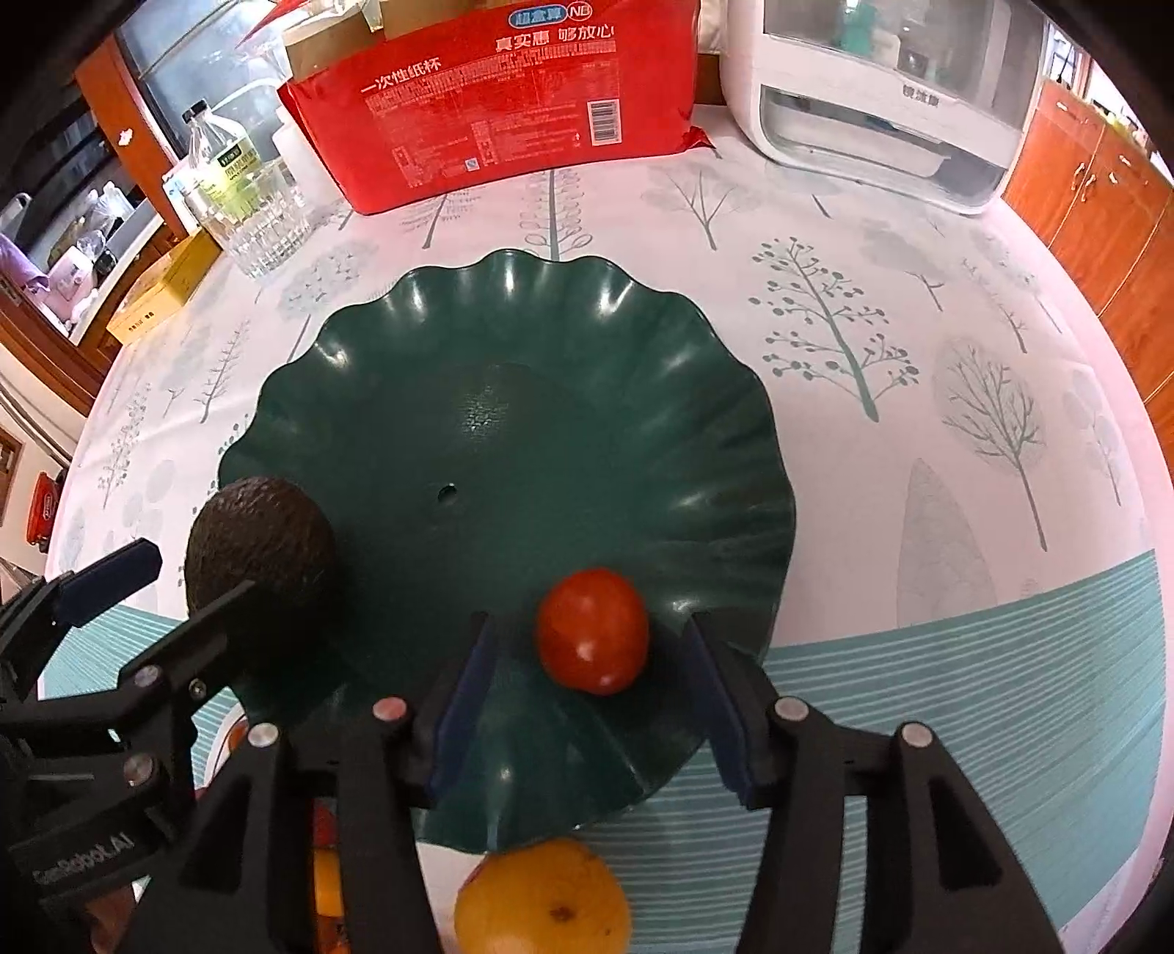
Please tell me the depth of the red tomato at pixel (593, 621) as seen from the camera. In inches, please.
4.7 inches
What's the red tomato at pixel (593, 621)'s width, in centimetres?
3.2 centimetres
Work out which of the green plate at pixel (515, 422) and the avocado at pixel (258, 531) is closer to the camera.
The avocado
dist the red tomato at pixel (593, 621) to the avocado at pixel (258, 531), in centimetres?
10.9 centimetres
